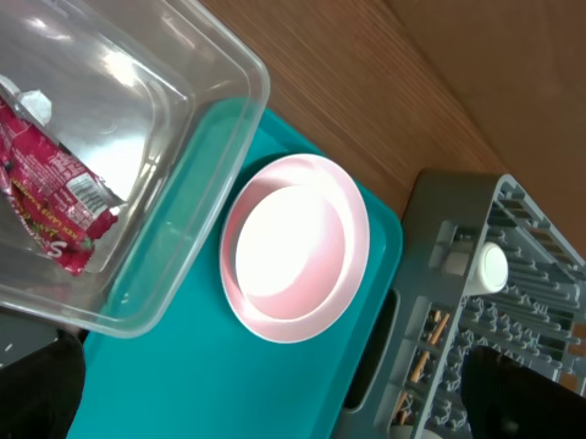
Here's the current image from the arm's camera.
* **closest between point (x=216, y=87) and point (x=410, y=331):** point (x=216, y=87)
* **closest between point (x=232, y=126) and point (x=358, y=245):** point (x=232, y=126)
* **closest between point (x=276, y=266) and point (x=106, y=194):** point (x=106, y=194)
